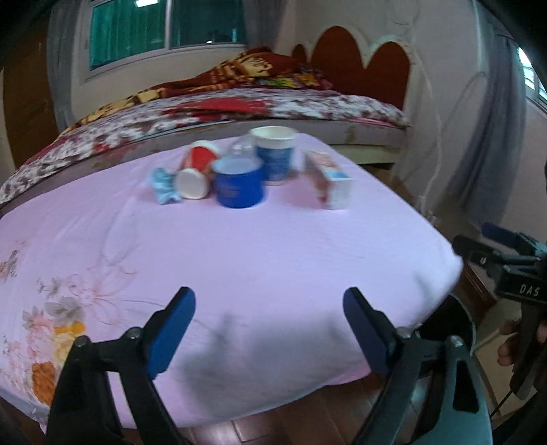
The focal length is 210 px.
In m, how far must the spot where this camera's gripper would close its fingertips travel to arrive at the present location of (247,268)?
0.086

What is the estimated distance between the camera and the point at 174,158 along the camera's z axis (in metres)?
0.424

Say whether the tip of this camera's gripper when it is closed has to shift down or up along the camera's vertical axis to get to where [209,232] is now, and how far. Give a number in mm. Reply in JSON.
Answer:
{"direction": "up", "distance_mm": 36}

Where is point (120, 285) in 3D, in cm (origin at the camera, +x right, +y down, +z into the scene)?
(-16.3, 5.8, 18.6)

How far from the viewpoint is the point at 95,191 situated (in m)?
0.332

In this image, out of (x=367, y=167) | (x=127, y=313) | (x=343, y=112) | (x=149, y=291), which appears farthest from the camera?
(x=367, y=167)

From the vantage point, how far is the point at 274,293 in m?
0.193

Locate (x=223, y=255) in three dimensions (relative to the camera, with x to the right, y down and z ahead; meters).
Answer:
(-0.048, 0.024, 0.226)

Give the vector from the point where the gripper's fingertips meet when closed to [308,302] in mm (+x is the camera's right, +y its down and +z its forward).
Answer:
(39, 29, 56)

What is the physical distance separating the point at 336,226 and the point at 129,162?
501 millimetres

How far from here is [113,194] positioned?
0.320 m

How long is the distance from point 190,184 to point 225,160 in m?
0.063

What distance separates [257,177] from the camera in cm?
27.5

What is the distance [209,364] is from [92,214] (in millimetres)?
326

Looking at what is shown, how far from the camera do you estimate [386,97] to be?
84.5cm

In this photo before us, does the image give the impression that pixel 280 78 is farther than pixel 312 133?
Yes

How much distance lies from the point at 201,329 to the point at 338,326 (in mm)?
121

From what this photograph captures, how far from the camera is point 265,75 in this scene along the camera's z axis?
1.114 metres

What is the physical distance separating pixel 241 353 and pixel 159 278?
0.384ft

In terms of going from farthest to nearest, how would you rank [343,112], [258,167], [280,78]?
1. [280,78]
2. [343,112]
3. [258,167]

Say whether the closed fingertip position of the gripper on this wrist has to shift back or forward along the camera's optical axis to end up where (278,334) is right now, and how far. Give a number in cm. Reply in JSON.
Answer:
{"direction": "forward", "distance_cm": 3.3}

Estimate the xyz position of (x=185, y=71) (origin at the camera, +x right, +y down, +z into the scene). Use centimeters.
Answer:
(-73.7, -144.5, 134.6)

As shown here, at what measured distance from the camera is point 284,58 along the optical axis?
110.7 centimetres

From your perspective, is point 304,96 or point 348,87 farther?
point 348,87

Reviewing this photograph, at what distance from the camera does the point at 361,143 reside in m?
0.777

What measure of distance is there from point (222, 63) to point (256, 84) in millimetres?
575
